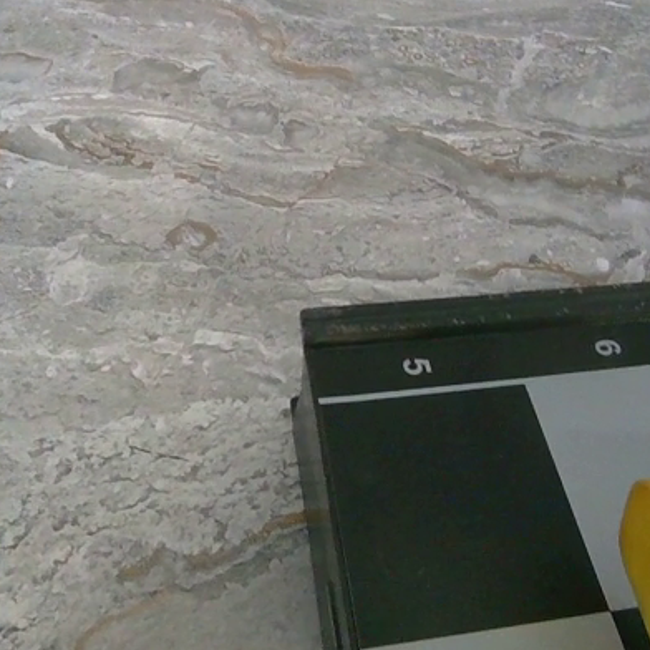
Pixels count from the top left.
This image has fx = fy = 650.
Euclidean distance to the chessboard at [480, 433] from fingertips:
4.0 centimeters
